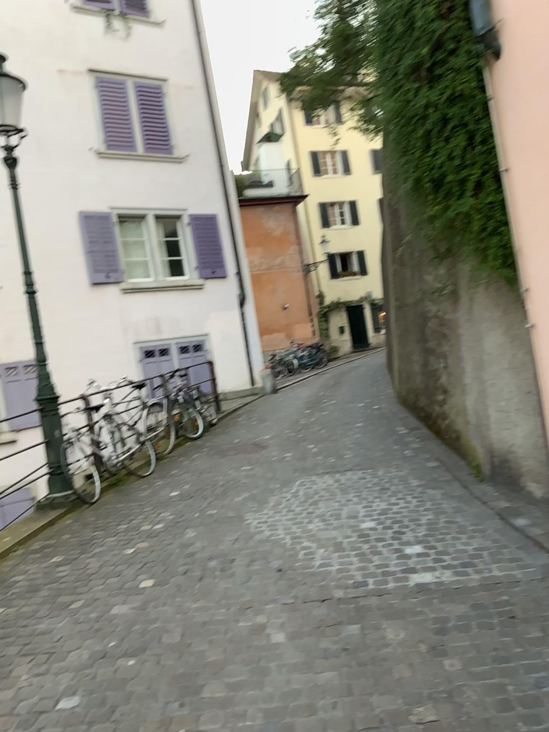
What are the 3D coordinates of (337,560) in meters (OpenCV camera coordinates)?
(0.38, 1.17, 3.82)

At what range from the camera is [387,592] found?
330cm

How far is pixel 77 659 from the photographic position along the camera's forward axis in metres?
3.02

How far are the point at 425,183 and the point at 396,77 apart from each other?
751 mm

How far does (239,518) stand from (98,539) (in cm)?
109

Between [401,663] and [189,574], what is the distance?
64.3 inches

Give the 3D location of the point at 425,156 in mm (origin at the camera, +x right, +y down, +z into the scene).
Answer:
(1060, -1473, 4439)

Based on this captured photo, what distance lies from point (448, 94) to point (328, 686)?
3613 millimetres

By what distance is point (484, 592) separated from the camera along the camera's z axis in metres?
3.16

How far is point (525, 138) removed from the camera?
148 inches

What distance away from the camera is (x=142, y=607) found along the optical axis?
352cm

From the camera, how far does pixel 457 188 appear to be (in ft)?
14.4

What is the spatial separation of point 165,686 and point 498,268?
126 inches

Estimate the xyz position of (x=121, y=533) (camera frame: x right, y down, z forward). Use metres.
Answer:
(-1.18, 1.30, 4.90)

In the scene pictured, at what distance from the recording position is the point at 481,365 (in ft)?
15.6

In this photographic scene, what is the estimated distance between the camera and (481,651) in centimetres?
266

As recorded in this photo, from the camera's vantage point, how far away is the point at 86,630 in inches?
131

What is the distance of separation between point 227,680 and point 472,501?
2470mm
